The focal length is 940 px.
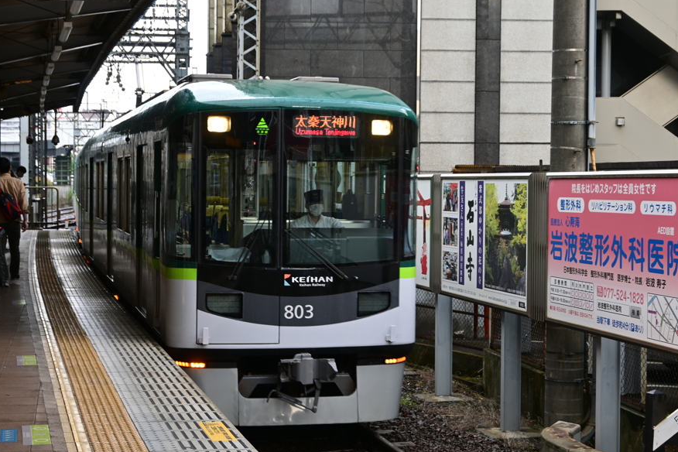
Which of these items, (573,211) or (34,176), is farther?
(34,176)

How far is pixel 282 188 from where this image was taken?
7.43 metres

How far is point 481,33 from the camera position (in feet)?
62.2

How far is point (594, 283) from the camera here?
6940 millimetres

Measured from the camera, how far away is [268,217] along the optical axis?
24.4 feet

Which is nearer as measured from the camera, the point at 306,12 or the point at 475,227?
the point at 475,227

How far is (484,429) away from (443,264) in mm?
1784

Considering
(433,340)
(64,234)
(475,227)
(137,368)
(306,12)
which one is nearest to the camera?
(137,368)

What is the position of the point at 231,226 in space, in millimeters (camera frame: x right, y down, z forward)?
(-846, 3, 7417)

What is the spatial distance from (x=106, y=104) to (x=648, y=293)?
46.0 metres

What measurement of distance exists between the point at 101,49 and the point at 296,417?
10.5 meters

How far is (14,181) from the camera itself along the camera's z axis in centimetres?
1290

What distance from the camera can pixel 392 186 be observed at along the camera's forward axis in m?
7.67

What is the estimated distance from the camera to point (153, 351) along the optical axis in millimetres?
7685

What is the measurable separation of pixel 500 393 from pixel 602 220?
2.75m

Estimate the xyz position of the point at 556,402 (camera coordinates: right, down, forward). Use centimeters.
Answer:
(188, 152, 812)

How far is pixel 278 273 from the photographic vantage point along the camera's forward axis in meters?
7.38

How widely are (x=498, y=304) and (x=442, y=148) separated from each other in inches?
428

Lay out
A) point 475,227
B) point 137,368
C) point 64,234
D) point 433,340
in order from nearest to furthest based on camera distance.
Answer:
point 137,368 < point 475,227 < point 433,340 < point 64,234

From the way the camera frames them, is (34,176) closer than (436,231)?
No

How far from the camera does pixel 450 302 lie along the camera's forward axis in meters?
10.00

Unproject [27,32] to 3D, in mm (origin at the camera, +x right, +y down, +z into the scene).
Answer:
(-4608, -2857, 14046)

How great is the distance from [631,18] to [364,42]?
5.21 metres
